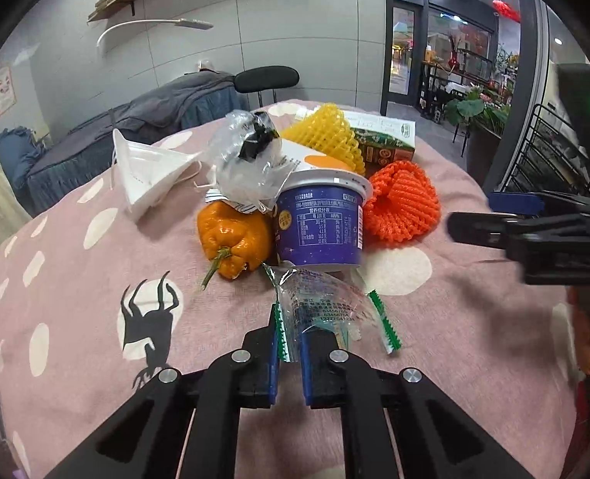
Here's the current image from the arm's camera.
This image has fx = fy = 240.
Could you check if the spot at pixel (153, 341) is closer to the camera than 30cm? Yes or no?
Yes
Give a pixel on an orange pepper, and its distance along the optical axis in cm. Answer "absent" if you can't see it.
(232, 239), 15.4cm
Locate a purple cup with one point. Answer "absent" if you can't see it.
(321, 224)
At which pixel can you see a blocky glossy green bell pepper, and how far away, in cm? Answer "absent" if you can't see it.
absent
